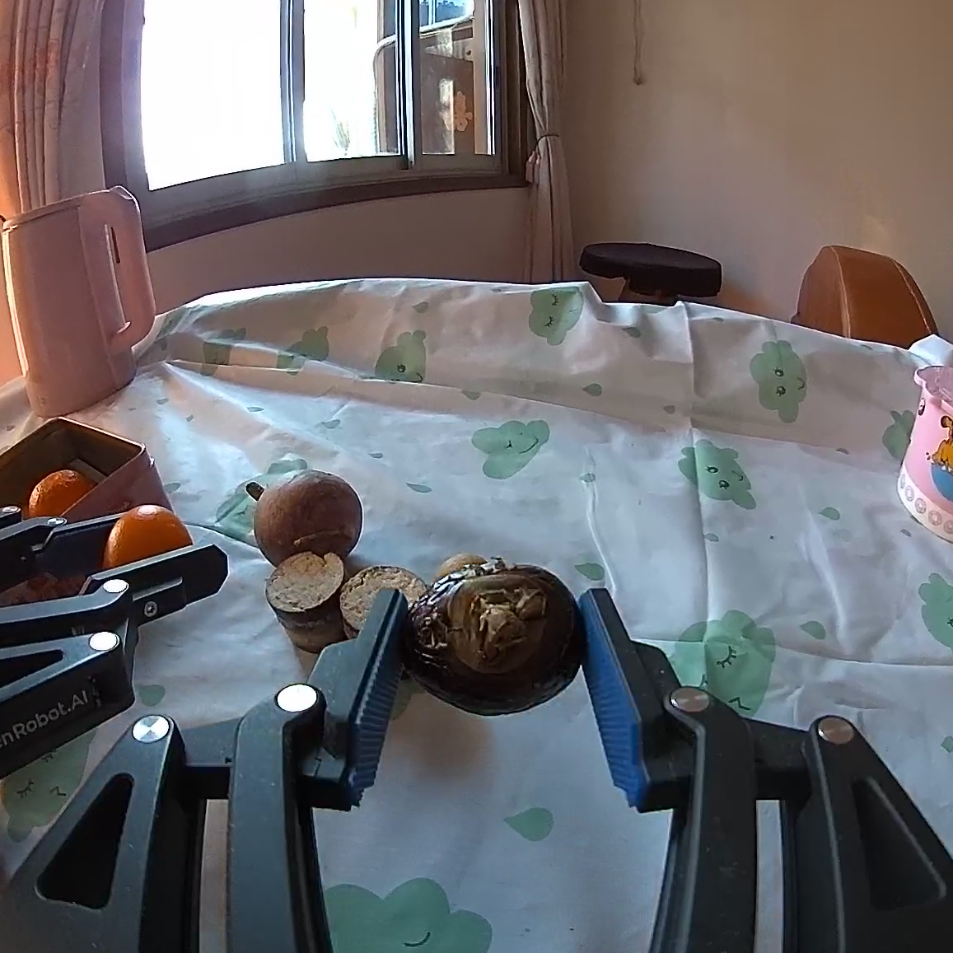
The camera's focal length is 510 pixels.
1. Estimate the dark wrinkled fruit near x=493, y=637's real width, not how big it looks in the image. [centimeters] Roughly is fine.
around 4 cm
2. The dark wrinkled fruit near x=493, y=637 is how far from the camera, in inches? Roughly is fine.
around 4 in
